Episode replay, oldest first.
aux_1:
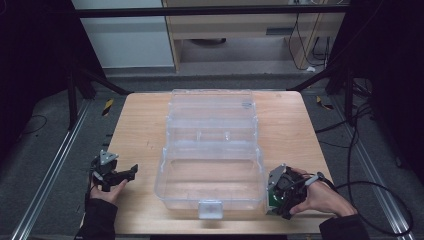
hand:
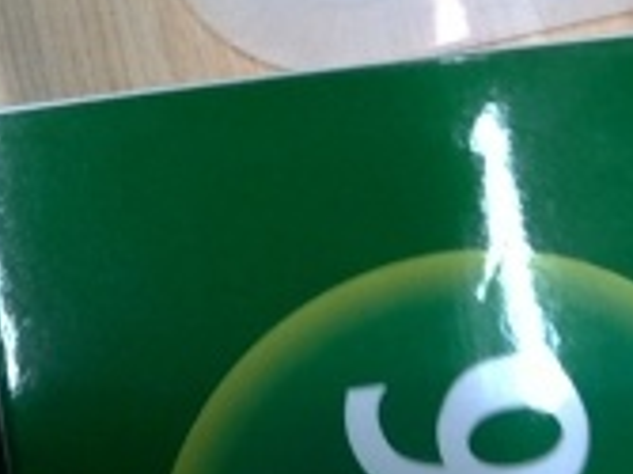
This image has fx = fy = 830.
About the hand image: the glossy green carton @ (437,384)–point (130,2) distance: 10.2cm
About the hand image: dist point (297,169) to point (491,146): 1.5cm
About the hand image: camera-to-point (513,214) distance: 6.3cm
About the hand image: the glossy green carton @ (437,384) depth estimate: 6.7cm
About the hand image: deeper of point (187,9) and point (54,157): point (187,9)
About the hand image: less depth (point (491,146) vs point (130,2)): point (491,146)
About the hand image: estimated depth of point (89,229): 6.4cm
